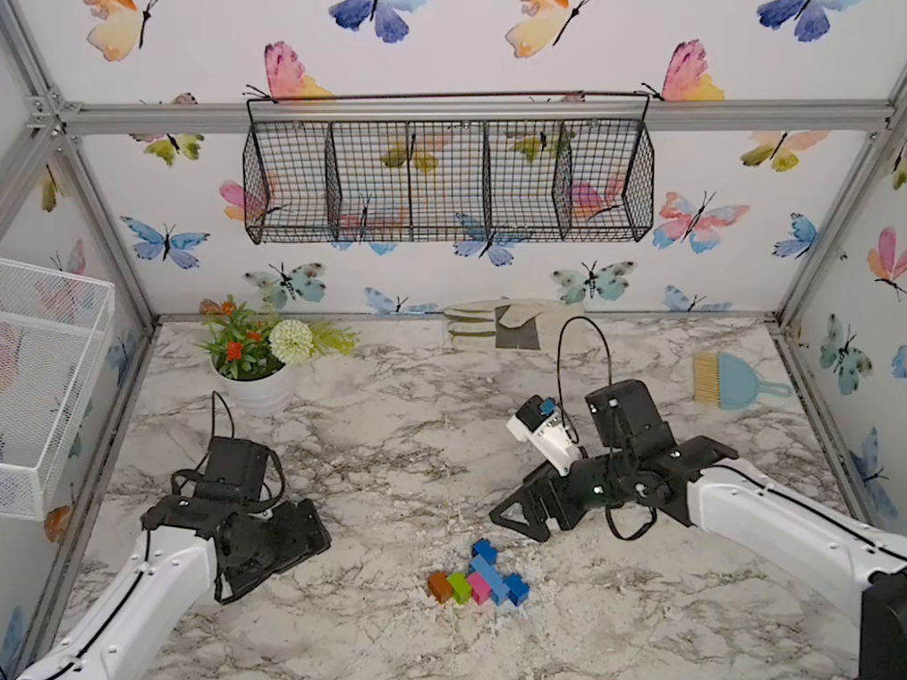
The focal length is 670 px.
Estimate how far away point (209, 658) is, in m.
0.857
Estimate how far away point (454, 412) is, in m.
1.104
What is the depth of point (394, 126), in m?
0.947
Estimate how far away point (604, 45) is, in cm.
90.4
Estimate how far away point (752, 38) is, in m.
0.890
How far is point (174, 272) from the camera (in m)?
1.195
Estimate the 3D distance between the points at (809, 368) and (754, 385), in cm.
16.6
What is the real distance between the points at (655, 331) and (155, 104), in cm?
89.1
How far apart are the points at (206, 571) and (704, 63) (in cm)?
89.2
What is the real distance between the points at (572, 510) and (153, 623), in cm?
45.0
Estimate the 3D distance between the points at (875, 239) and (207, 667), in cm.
113.5
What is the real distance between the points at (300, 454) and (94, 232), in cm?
49.0
